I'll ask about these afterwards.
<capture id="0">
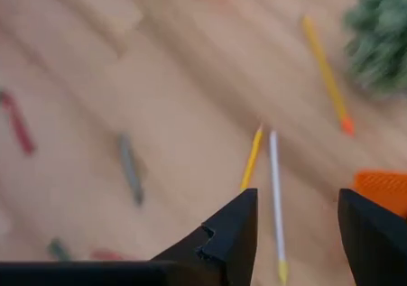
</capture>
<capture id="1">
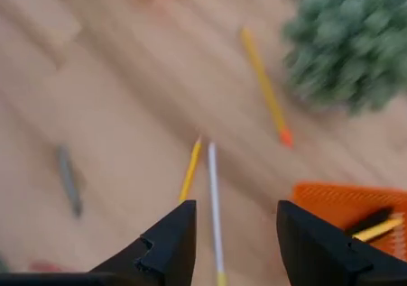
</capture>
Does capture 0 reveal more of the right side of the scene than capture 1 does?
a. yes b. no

b

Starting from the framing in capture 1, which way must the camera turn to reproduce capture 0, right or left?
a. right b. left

b

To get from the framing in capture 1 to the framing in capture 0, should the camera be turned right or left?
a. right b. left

b

